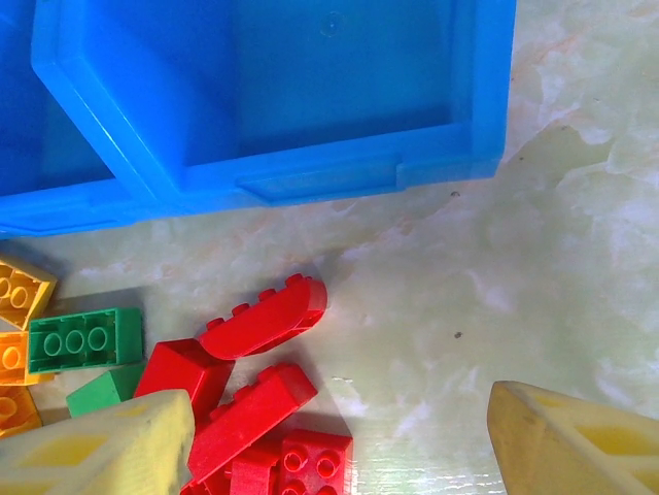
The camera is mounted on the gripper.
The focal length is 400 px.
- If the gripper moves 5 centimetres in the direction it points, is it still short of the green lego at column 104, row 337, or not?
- yes
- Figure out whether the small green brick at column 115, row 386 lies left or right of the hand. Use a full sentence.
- The small green brick at column 115, row 386 is positioned to the gripper's left.
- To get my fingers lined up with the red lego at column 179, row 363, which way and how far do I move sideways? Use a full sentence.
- The lateral move that lines the hand up with the red lego at column 179, row 363 is 7.9 centimetres to the left.
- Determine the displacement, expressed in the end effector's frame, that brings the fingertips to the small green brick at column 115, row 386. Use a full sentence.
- Measured from the fingertips in the gripper's own frame, the small green brick at column 115, row 386 lies 11.5 centimetres to the left, 8.1 centimetres down and 9.0 centimetres forward.
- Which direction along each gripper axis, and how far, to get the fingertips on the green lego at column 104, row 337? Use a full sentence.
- In the gripper frame, the offset from the fingertips to the green lego at column 104, row 337 is 13.5 centimetres to the left, 7.2 centimetres down and 11.9 centimetres forward.
